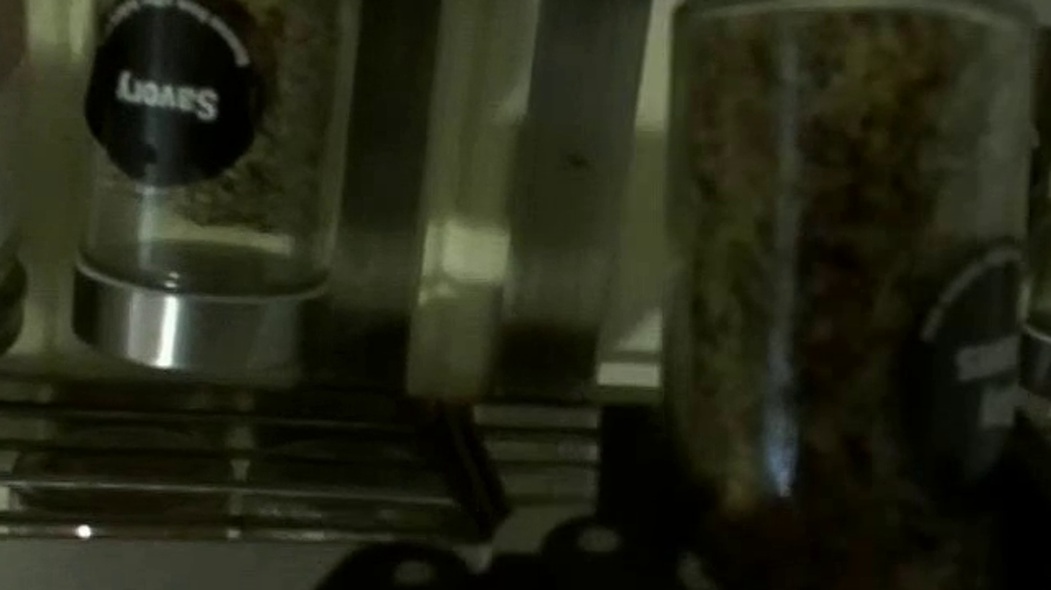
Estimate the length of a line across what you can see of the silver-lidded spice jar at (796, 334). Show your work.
True size ≈ 4.2 cm
Edge pixels: (668, 331), (1018, 341)
Size in the image = √((1018 - 668)² + (341 - 331)²) = 350 px
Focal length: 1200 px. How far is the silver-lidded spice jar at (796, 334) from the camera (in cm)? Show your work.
Distance = focal length × true size / size in the image = 1200 × 4.2 / 350 = 14.4 cm
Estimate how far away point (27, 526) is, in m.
0.202
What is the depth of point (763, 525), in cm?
14.4
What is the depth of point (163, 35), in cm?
18.9
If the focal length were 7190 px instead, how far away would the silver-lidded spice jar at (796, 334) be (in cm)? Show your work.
Distance = focal length × true size / size in the image = 7190 × 4.2 / 350 = 86.3 cm
